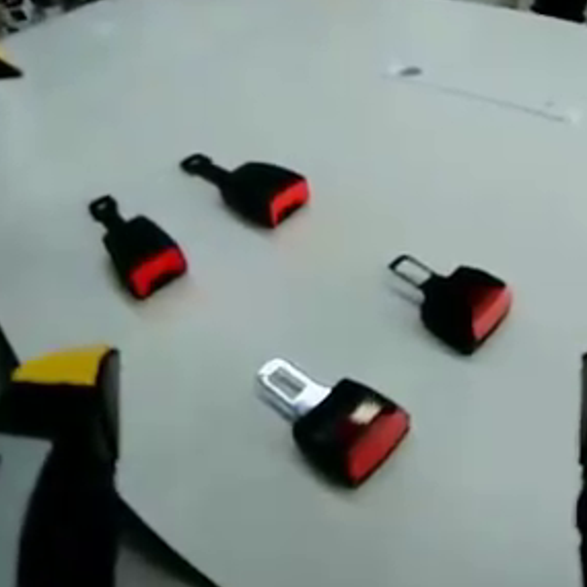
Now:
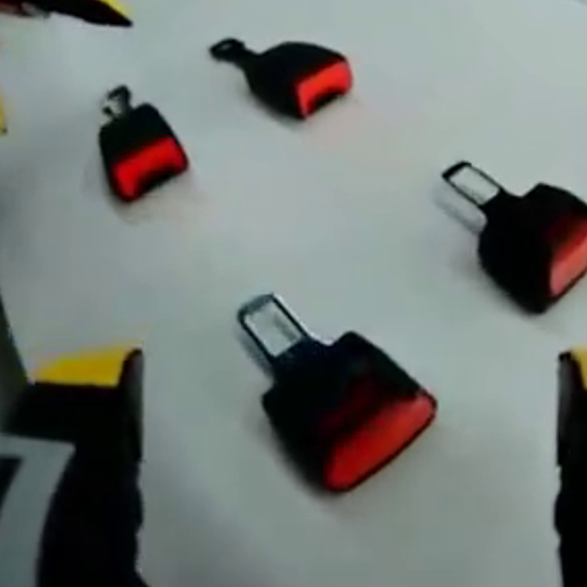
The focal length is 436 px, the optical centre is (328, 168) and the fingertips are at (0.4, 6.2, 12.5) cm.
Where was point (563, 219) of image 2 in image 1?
[478, 289]
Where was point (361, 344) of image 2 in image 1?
[354, 385]
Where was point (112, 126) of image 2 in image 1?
[112, 235]
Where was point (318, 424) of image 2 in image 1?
[335, 436]
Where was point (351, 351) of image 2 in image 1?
[347, 389]
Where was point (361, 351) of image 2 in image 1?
[355, 388]
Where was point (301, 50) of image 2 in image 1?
[266, 170]
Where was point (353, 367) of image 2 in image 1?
[352, 398]
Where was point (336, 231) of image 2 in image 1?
[315, 312]
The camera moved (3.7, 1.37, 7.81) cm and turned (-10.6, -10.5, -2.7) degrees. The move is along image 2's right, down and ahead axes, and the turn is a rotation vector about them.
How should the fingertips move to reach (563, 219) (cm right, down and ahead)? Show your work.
Same point in image 1: (478, 289)
Lens distortion: too large to triangulate
Depth ≈ 16.9 cm
Right of the camera ≈ 10.2 cm
Down from the camera ≈ 2.2 cm
Offset = (right, down, depth) − fingertips = (10.2, 2.2, 16.9) − (0.4, 6.2, 12.5) = (9.8, -4.0, 4.4) cm
Between the fingers? no
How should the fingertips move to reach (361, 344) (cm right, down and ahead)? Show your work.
Same point in image 1: (354, 385)
Lens distortion: large, but it mostly cancels out here
Without the rotation = (354, 385) rotated by (10.6, 10.5, 2.7) degrees = (423, 298)
Shift in x = 423 − 361 = 62 px
Pixels from centre = 423 − 328 = 95 px
Depth = (focal length × move right − pixels from centre × move ahead) ÷ shift = (436 × 3.7 − 95 × 7.81) ÷ 62 = (1613.2 − 741.95) ÷ 62 = 871.25 ÷ 62 = 14.1 cm
Right of the camera ≈ 1.1 cm
Down from the camera ≈ 6.0 cm
Offset = (right, down, depth) − fingertips = (1.1, 6.0, 14.1) − (0.4, 6.2, 12.5) = (0.7, -0.2, 1.6) cm
Between the fingers? maybe
